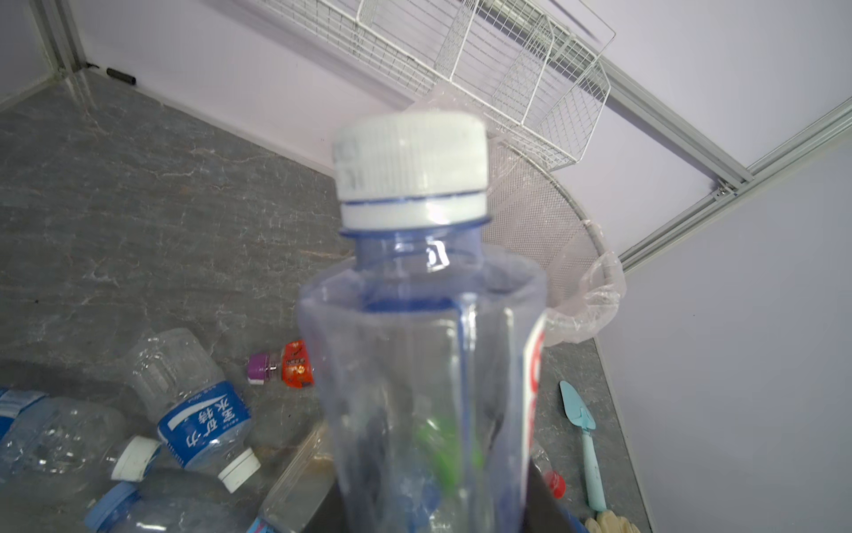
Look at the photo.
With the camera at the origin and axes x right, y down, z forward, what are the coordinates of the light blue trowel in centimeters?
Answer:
(27.7, 26.7, 56.5)
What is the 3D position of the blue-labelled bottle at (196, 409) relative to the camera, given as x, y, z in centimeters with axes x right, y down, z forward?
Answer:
(-22.4, 13.1, 28.5)
